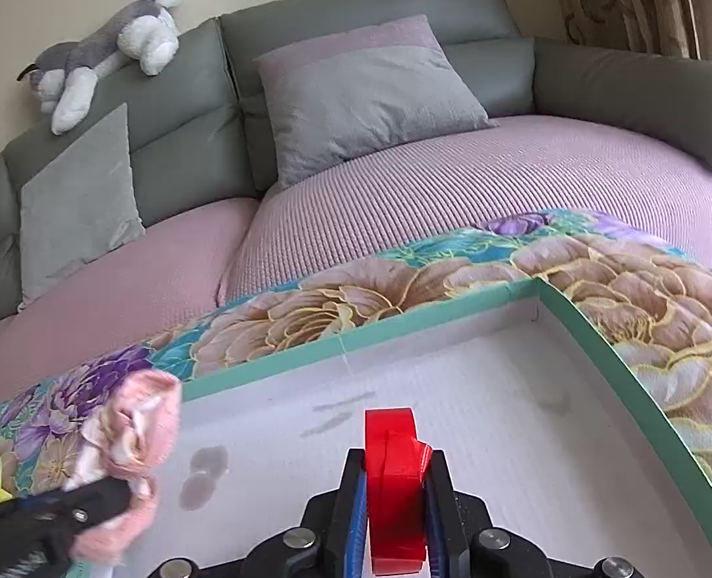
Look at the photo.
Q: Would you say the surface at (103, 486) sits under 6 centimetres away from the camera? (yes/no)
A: no
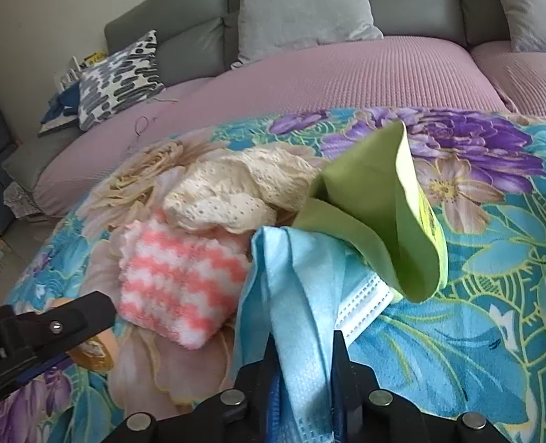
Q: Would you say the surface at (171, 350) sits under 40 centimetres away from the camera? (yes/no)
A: yes
